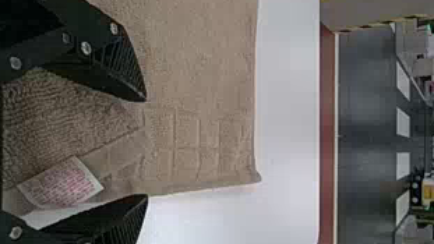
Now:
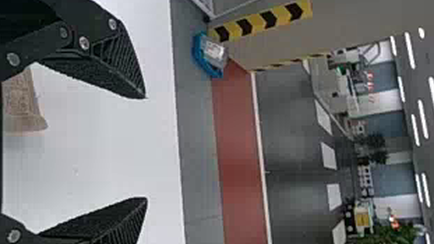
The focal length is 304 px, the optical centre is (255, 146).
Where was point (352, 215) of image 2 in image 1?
[419, 186]
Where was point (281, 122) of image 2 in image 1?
[359, 85]
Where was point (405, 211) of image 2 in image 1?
out of view
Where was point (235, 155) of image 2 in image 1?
hidden
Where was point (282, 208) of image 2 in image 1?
[350, 173]
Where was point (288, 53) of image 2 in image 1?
[379, 14]
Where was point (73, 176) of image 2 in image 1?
[269, 166]
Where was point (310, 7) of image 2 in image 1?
out of view
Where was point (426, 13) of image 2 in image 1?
out of view
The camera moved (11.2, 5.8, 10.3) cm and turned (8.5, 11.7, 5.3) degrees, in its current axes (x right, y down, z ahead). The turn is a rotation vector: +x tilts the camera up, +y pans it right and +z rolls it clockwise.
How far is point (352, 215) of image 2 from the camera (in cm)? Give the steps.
In image 1: (419, 186)
Lens distortion: small
Corrected for the turn = (419, 186) rotated by (-8.5, -11.7, -5.3) degrees = (354, 216)
Parallax in x = 354 - 352 = 2 px, too small to triangulate
Depth by eye: about 834.9 cm
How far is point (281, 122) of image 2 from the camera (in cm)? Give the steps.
In image 1: (359, 85)
Lens distortion: small
Corrected for the turn = (359, 85) rotated by (-8.5, -11.7, -5.3) degrees = (288, 127)
Parallax in x = 288 - 281 = 7 px, too small to triangulate
Depth by eye: about 393.7 cm
